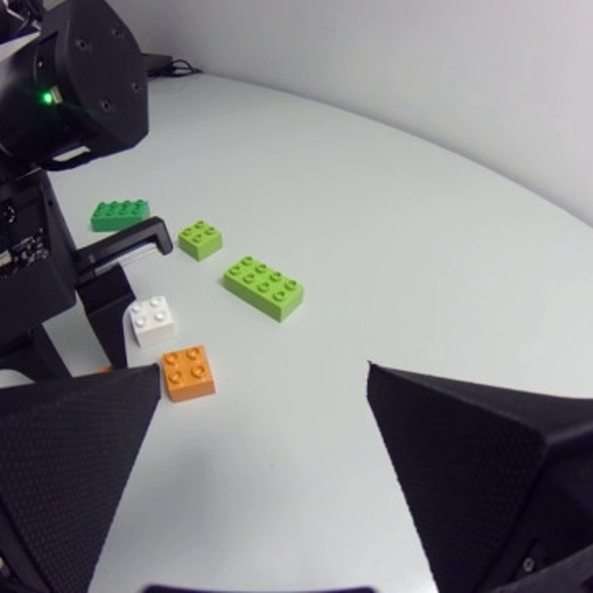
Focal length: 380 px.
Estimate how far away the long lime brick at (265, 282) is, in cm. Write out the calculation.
True span ≈ 3.5 cm
Opposite edges: (252, 304), (274, 269)
Span in the image = √((274 − 252)² + (304 − 269)²) = 41 px
Depth = focal length × true span / span in the image = 380 × 3.5 / 41 = 32.4 cm
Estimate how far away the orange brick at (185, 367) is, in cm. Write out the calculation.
True span ≈ 3.6 cm
Opposite edges: (182, 349), (192, 399)
Span in the image = √((192 − 182)² + (399 − 349)²) = 51 px
Depth = focal length × true span / span in the image = 380 × 3.6 / 51 = 26.8 cm
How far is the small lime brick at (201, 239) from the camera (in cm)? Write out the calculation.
True span ≈ 4.3 cm
Opposite edges: (180, 250), (219, 231)
Span in the image = √((219 − 180)² + (250 − 231)²) = 43 px
Depth = focal length × true span / span in the image = 380 × 4.3 / 43 = 38.0 cm
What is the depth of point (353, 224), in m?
0.411
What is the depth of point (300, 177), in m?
0.491
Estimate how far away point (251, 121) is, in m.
0.660
